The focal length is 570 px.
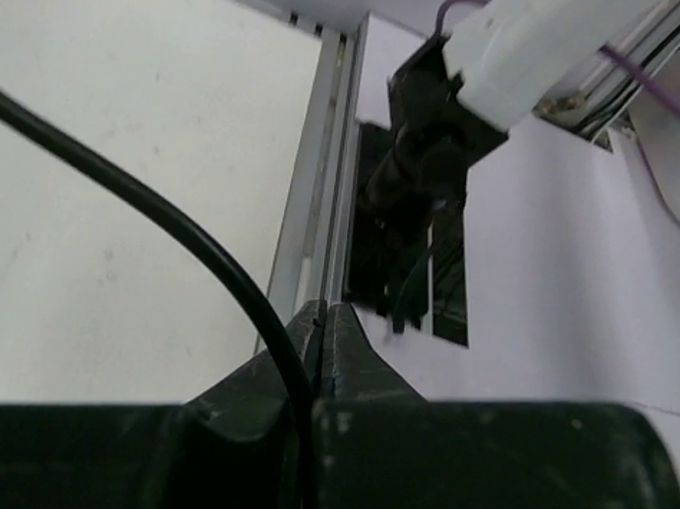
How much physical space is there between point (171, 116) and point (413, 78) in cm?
20.2

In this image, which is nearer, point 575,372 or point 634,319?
point 575,372

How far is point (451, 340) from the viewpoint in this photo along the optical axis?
0.453 meters

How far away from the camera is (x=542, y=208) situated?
1.970 ft

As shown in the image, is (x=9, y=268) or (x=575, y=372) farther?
(x=575, y=372)

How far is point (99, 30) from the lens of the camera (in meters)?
0.474

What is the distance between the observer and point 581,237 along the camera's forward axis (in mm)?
602

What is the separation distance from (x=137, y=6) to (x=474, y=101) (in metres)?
0.337

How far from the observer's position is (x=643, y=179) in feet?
2.374

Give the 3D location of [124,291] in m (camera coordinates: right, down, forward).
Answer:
(-0.138, 0.024, 0.362)

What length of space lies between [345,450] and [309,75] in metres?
0.560

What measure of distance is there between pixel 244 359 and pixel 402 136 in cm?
18.3

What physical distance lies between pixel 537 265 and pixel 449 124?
23.8 cm

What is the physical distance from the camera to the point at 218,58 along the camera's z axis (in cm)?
51.6

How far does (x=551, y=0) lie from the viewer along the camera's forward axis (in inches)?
12.01

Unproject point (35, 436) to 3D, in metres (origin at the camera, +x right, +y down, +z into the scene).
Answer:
(-0.018, 0.011, 0.034)

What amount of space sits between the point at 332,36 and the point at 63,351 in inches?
18.20

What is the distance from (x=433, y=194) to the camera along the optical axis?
412 mm

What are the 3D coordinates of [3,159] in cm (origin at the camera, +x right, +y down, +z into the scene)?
(-22.5, -6.3, 37.6)

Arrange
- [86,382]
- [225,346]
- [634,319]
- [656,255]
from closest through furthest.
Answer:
[86,382] → [225,346] → [634,319] → [656,255]

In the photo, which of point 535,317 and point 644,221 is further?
point 644,221

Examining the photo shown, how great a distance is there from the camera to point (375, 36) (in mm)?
636

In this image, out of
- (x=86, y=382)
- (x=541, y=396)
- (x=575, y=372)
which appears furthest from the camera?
(x=575, y=372)
